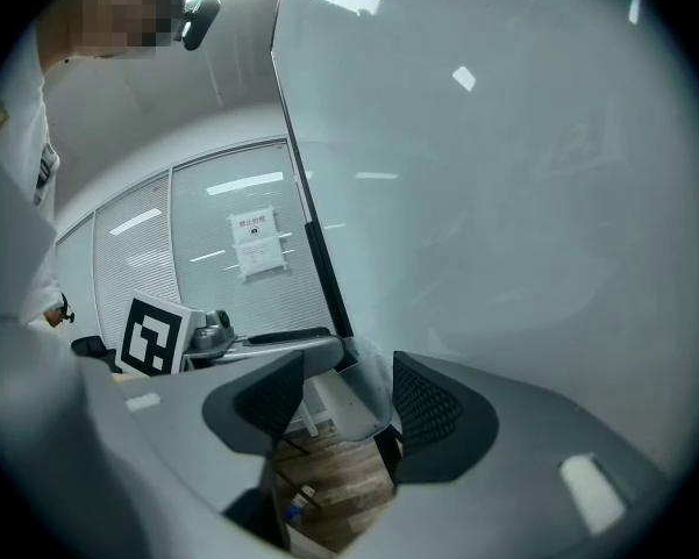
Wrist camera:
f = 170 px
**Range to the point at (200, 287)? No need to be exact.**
Estimated at 102 cm.

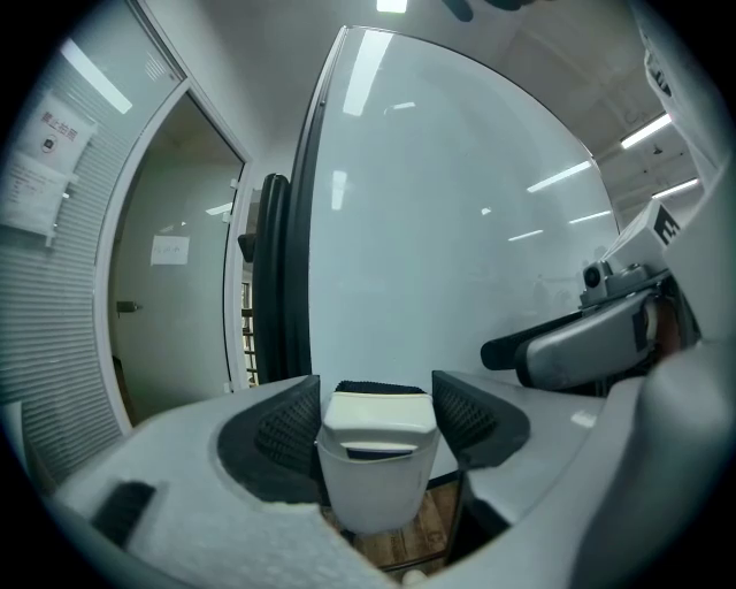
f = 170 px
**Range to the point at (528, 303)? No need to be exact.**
Estimated at 16 cm.

